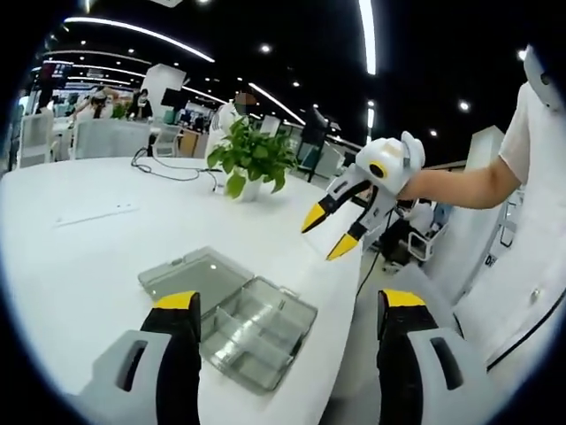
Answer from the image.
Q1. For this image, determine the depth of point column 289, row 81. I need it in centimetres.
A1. 376.0

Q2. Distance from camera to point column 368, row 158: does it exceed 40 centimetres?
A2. no

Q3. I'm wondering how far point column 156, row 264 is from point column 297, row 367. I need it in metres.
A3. 0.286

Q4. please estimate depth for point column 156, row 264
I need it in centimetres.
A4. 26.2

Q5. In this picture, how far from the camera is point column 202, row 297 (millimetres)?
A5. 224

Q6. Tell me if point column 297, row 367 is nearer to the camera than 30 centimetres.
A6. yes

